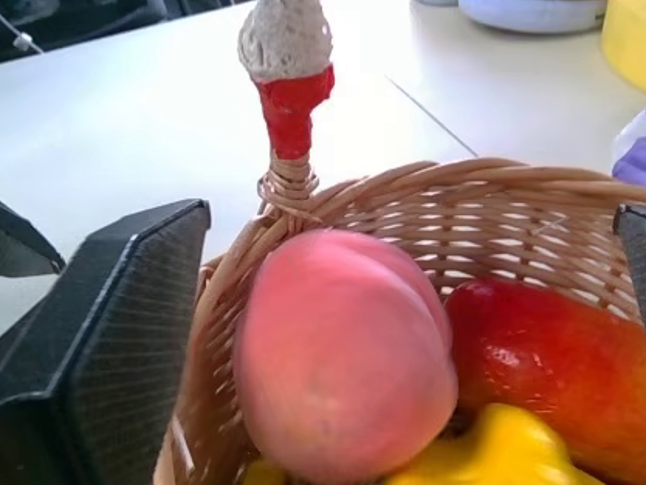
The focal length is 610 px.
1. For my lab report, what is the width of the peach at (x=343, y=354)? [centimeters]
6.4
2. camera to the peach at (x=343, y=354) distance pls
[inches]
6.5
